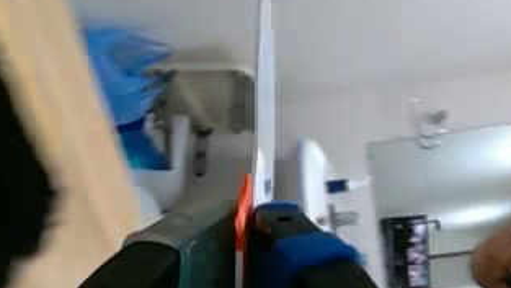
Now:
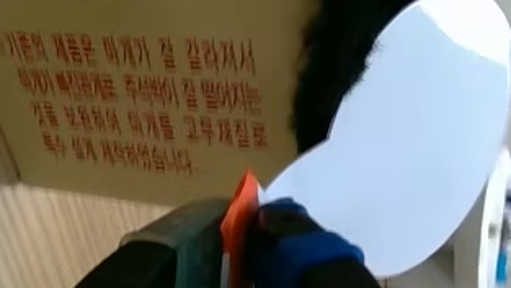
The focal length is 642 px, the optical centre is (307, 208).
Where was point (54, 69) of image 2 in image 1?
out of view
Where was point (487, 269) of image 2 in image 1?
hidden
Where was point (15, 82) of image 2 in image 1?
out of view
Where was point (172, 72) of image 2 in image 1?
out of view
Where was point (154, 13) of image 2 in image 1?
out of view
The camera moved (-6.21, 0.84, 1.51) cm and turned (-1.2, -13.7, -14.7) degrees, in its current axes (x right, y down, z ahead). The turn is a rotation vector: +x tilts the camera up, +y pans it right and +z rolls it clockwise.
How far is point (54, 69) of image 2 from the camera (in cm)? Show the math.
Same point in image 1: out of view, so can't triangulate
Depth by eye ~ 15.3 cm
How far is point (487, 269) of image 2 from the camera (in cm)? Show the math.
Same point in image 1: hidden, so can't triangulate
Depth by eye ~ 234.7 cm
